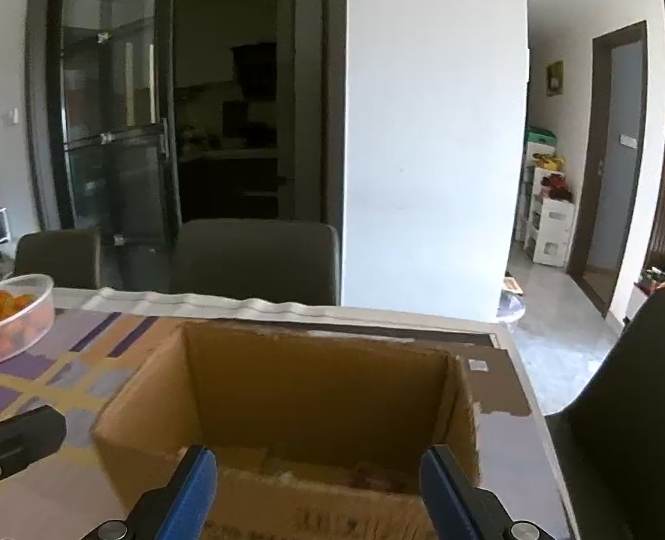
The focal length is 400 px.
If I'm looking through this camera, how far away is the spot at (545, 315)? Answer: ~92.5 inches
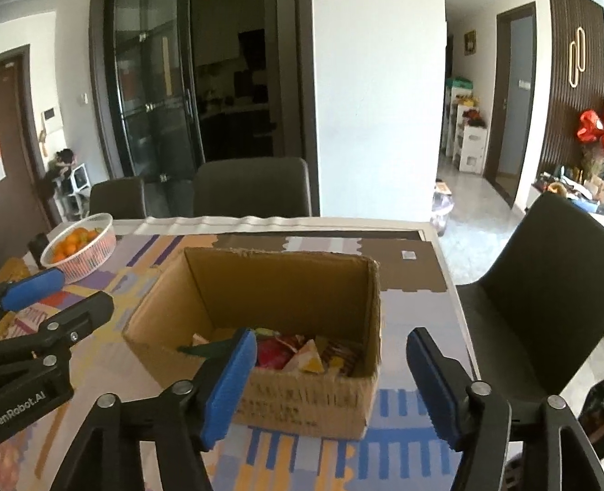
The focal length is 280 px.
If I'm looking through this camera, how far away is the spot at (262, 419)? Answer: ~9.7 inches
